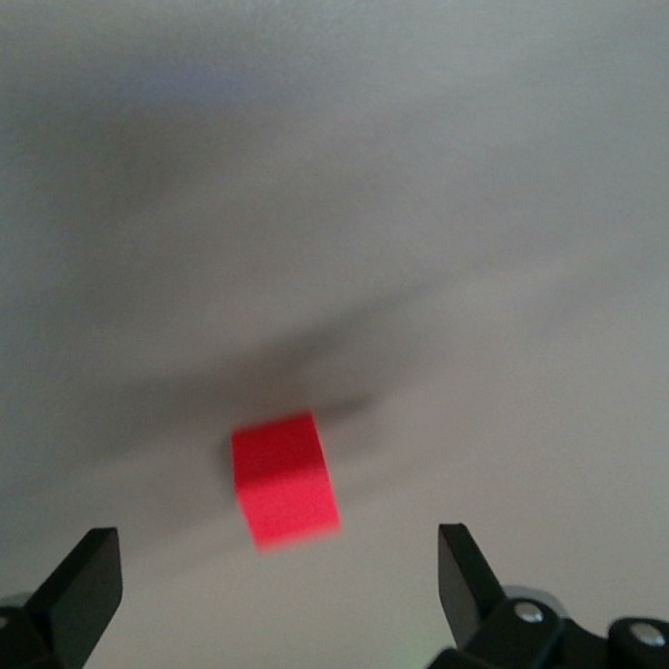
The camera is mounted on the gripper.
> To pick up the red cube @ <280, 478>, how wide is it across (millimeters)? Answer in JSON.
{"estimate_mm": 36}
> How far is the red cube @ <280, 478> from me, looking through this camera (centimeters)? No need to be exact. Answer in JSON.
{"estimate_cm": 20}
